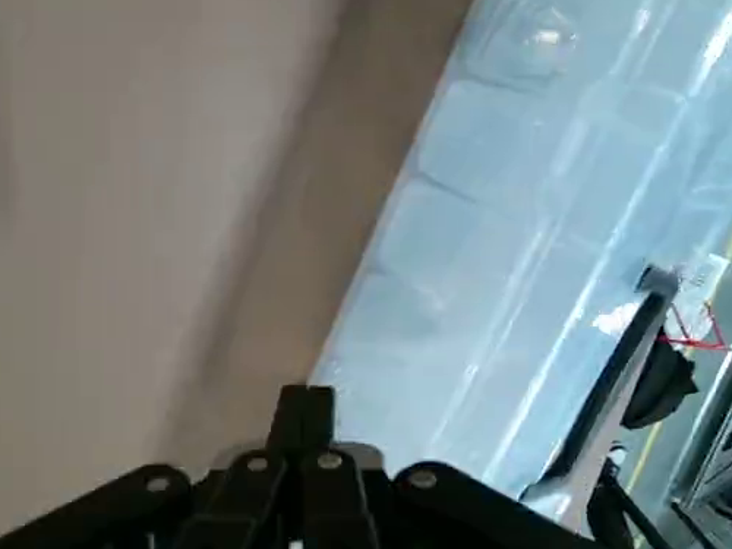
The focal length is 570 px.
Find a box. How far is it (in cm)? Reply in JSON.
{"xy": [576, 255], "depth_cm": 22.4}
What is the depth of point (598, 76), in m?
0.219
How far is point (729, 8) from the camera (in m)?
0.199
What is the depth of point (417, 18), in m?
0.273
